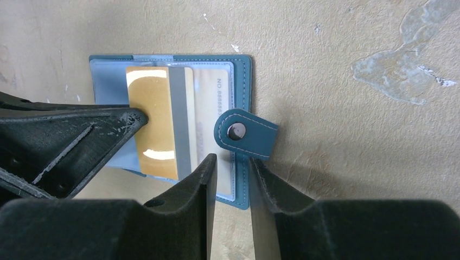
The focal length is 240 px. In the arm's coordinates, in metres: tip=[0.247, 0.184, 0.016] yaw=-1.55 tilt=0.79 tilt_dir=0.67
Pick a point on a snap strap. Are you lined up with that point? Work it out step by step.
Snap strap: pixel (247, 132)
Going straight down, the gripper lands at: (234, 156)
Error right in the picture ≈ 0.018 m
Error up in the picture ≈ 0.023 m
Picture right, in the arm's axes = (cos(yaw), sin(yaw)) = (cos(-1.55), sin(-1.55)) = (0.021, -1.000)
Picture up, in the arm's axes = (-sin(yaw), cos(yaw)) = (1.000, 0.021)
Move = error right * picture right + error up * picture up = 0.018 * (0.021, -1.000) + 0.023 * (1.000, 0.021) = (0.023, -0.018) m
Target = tip + move = (0.247, 0.184) + (0.023, -0.018) = (0.270, 0.166) m
Length of the move = sqrt(0.023^2 + (-0.018)^2) = 0.029 m
Lined up (within 0.02 m)? 0.029 >= 0.02, so no
